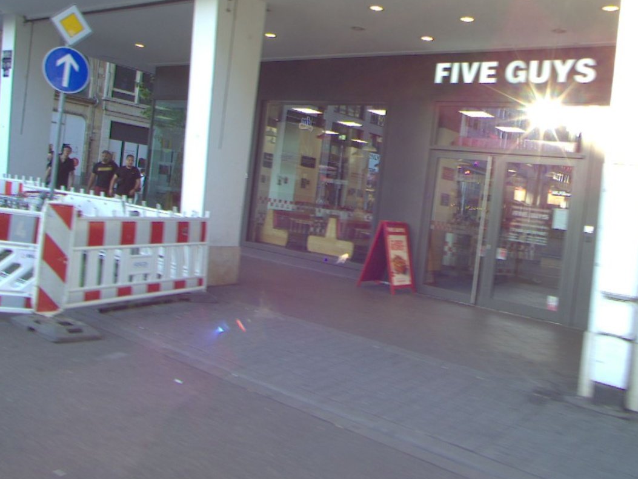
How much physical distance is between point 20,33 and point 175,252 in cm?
674

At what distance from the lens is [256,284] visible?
946cm

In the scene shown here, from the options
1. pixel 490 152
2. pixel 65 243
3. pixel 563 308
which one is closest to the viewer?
pixel 65 243

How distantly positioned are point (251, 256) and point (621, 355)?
9.02 metres

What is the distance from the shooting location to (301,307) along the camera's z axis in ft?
26.3

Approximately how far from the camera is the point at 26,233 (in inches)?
238

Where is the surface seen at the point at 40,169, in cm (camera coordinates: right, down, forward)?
(-562, -139, 1302)

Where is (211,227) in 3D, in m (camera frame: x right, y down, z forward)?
(-1.44, -0.16, 8.44)

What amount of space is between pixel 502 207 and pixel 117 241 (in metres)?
5.75

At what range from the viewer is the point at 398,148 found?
10.7 m

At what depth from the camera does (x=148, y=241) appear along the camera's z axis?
23.3 ft

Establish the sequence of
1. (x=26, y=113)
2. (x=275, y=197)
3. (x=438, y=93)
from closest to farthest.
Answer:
(x=438, y=93) → (x=26, y=113) → (x=275, y=197)

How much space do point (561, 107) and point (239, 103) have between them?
484 cm

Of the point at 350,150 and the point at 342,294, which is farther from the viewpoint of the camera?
the point at 350,150

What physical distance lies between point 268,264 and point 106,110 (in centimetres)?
3067

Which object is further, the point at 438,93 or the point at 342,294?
the point at 438,93

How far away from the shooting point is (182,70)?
48.6ft

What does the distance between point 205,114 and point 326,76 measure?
393 centimetres

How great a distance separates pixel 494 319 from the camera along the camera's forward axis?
8513 mm

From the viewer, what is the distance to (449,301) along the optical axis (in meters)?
9.77

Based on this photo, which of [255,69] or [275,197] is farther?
[275,197]

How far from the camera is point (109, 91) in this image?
1530 inches

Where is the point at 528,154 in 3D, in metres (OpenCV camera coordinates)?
(3.28, -1.28, 9.02)
